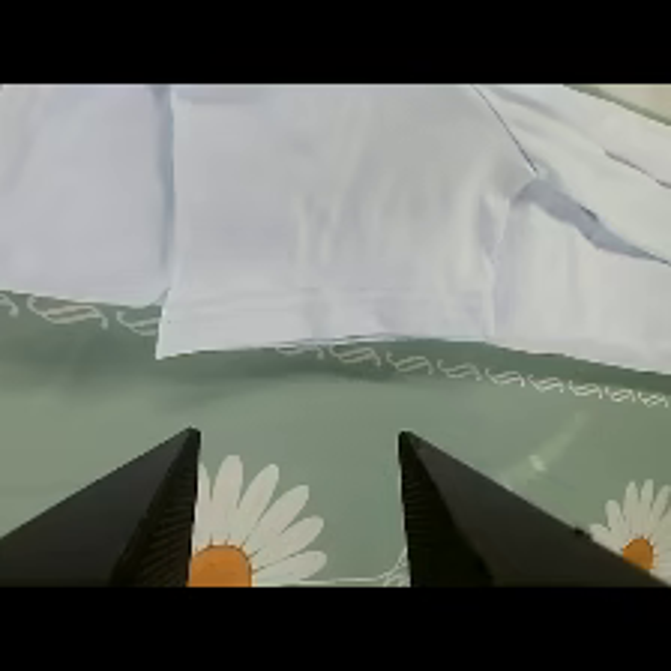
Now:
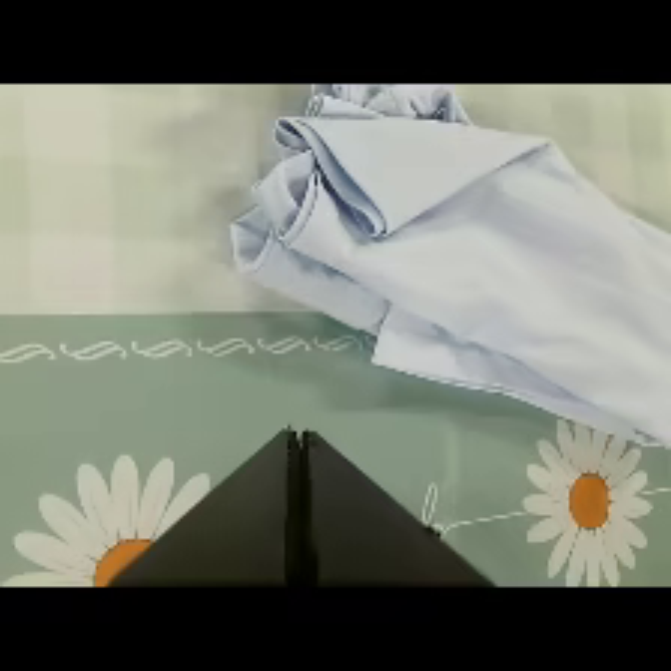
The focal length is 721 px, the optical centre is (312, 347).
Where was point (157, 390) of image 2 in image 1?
[278, 391]
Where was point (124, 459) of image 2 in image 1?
[232, 460]
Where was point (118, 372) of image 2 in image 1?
[244, 365]
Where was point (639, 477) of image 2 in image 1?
out of view
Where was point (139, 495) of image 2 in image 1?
[238, 501]
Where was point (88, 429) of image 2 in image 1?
[203, 423]
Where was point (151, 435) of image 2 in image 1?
[263, 439]
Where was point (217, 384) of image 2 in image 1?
[337, 394]
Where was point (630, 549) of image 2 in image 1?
out of view
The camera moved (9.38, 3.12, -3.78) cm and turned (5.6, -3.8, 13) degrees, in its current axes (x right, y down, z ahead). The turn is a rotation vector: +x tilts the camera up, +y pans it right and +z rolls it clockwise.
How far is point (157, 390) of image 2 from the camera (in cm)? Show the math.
In image 1: (278, 391)
Lens distortion: small
Without the rotation = (278, 391) rotated by (-5.6, 3.8, -13) degrees = (344, 463)
Parallax in x = 344 - 157 = 187 px
Pixels from centre = 344 - 312 = 32 px
Depth = (focal length * move right - pixels from centre * move ahead) / parallax = (721 * 9.38 - 32 * (-3.78)) / 187 = (6762.98 - (-120.96)) / 187 = 6883.94 / 187 = 36.8 cm
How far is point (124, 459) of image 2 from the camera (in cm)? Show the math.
In image 1: (232, 460)
Lens distortion: small
Without the rotation = (232, 460) rotated by (-5.6, 3.8, -13) degrees = (315, 542)
Parallax in x = 315 - 124 = 191 px
Pixels from centre = 315 - 312 = 3 px
Depth = (focal length * move right - pixels from centre * move ahead) / parallax = (721 * 9.38 - 3 * (-3.78)) / 191 = (6762.98 - (-11.34)) / 191 = 6774.32 / 191 = 35.5 cm
